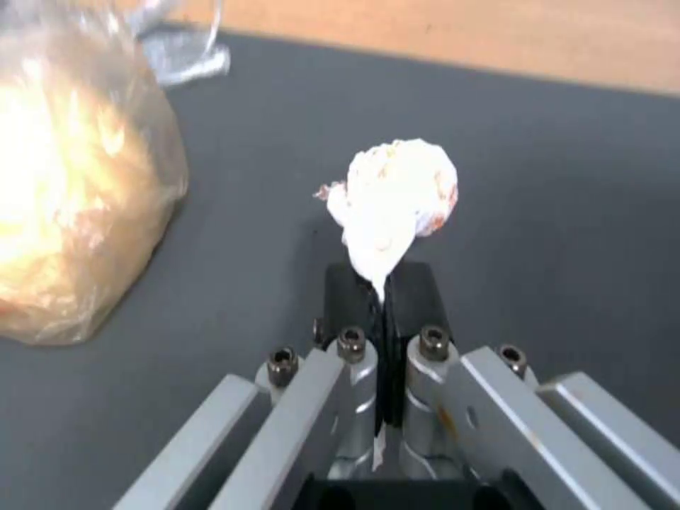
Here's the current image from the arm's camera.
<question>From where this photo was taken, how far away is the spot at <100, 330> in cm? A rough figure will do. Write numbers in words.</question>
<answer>Thirteen centimetres</answer>
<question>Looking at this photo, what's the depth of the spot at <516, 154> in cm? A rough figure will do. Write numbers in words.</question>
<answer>Nineteen centimetres</answer>
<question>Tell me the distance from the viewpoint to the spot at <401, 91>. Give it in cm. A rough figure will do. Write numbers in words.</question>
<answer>Twenty-one centimetres</answer>
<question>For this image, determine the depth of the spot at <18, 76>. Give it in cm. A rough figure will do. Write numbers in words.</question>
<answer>Ten centimetres</answer>
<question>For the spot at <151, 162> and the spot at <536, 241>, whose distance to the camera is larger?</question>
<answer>The spot at <536, 241></answer>
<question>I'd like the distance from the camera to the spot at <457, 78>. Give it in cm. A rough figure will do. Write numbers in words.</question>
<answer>Twenty-two centimetres</answer>
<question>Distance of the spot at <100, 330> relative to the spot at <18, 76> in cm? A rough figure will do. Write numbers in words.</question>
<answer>Seven centimetres</answer>
